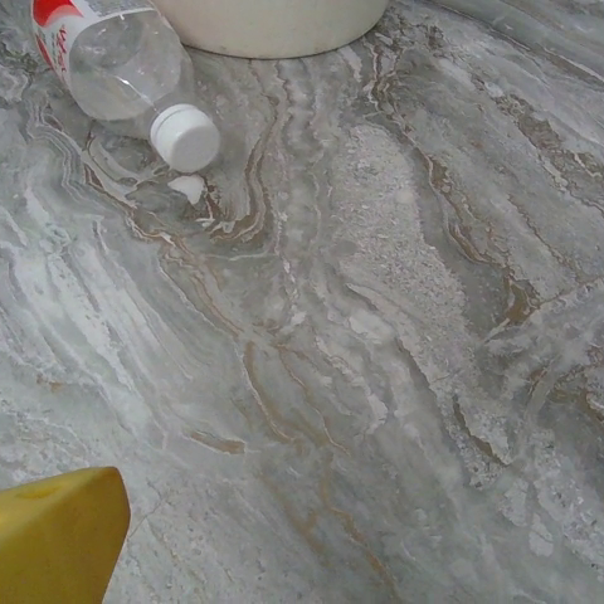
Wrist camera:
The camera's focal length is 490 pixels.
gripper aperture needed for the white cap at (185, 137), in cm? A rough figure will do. 3
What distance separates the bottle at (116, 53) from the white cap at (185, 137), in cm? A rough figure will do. 6
